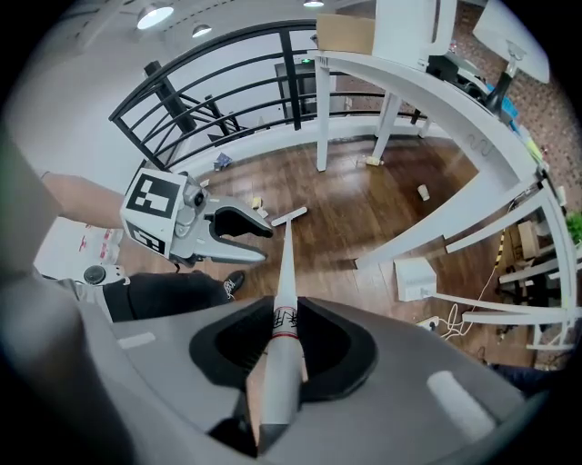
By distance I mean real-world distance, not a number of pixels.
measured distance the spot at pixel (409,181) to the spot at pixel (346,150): 595mm
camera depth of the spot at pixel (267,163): 1123mm
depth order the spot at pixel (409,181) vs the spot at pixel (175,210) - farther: the spot at pixel (409,181)
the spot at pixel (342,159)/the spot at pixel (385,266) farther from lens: the spot at pixel (342,159)
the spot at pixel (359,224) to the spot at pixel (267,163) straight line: 896mm
